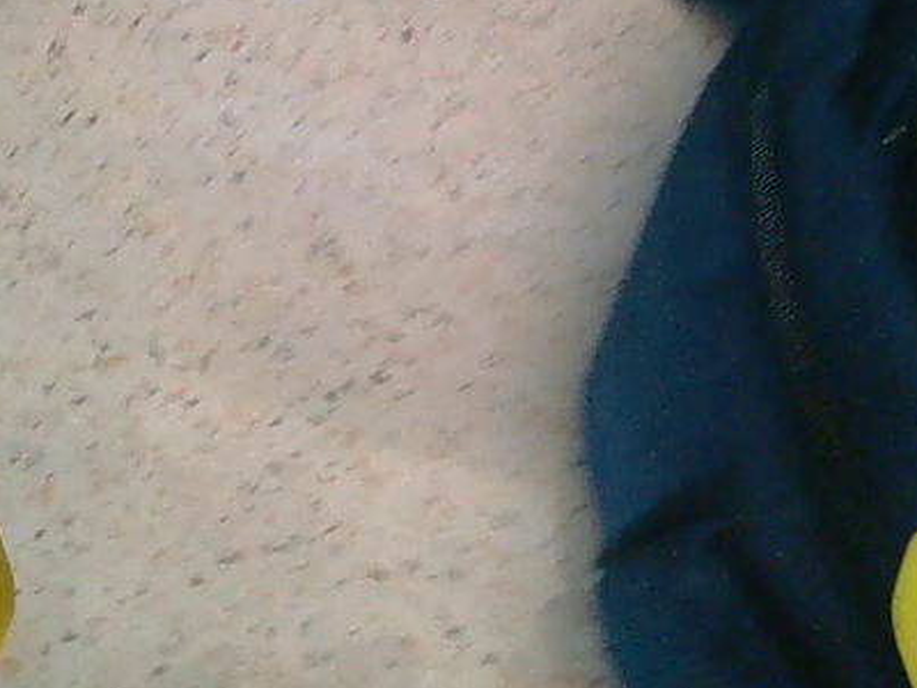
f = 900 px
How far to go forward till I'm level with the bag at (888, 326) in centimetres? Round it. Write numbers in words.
seven centimetres

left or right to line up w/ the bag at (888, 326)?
right

